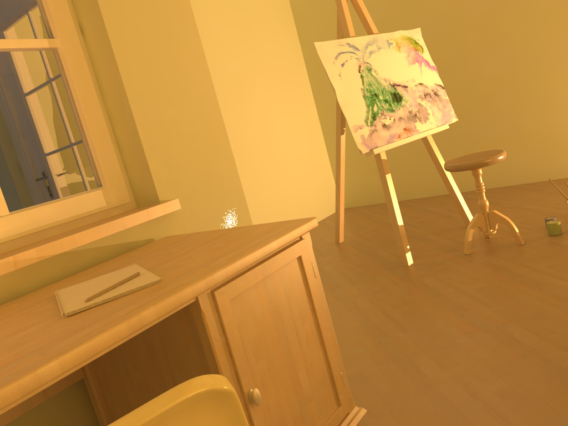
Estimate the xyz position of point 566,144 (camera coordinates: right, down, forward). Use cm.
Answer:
(233, -57, 407)

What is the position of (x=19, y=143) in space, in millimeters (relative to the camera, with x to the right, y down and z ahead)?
(-870, -227, 1620)

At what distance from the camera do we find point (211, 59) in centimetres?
415

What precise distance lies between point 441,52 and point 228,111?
199 centimetres

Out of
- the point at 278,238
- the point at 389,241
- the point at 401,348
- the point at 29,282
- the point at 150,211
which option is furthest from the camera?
the point at 389,241

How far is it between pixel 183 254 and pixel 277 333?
0.35 meters

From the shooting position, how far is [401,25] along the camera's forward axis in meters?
4.56

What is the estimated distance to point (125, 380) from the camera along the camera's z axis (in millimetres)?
1377

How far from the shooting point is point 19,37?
1.66 meters

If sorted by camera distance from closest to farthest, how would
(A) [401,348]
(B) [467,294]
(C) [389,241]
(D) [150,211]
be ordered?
1. (D) [150,211]
2. (A) [401,348]
3. (B) [467,294]
4. (C) [389,241]

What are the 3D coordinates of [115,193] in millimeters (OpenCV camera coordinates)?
(-632, -74, 1846)

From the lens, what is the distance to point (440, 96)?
3.47m

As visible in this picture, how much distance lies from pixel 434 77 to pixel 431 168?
4.75 feet

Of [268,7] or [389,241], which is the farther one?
[268,7]

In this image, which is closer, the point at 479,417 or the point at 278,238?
the point at 278,238

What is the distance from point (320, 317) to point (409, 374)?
0.64 m

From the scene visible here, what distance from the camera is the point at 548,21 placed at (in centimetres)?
390

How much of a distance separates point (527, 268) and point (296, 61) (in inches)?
135

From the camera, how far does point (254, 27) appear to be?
4652 mm

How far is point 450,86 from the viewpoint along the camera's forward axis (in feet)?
14.7

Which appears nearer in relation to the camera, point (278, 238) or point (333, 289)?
point (278, 238)

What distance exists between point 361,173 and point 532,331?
3.47 meters

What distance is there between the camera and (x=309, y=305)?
136cm
